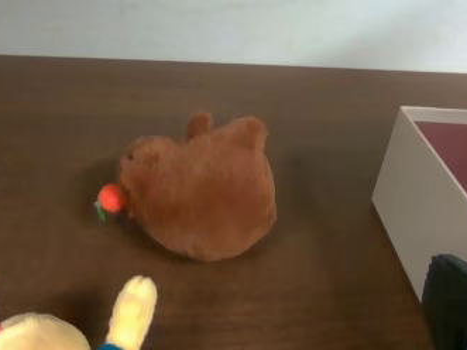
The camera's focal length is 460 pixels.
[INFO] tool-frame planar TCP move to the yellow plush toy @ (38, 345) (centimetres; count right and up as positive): [-7.4, -10.3]
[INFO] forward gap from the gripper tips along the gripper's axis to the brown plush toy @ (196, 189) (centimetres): 17.6
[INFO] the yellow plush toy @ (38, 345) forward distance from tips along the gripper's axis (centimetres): 6.4
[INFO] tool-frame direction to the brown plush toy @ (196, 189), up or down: down
